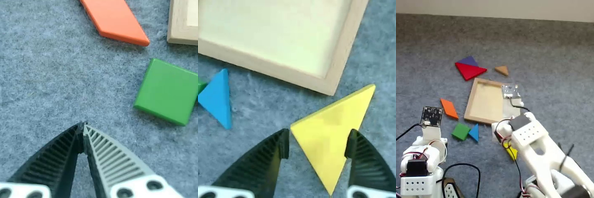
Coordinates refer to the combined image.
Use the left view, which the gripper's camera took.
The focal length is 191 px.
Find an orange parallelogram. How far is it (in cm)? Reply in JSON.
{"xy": [112, 17], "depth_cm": 13.1}
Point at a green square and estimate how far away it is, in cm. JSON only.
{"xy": [168, 91], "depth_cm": 12.4}
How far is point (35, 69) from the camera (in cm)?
14.2
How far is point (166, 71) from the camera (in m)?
0.13
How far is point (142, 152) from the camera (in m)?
0.13
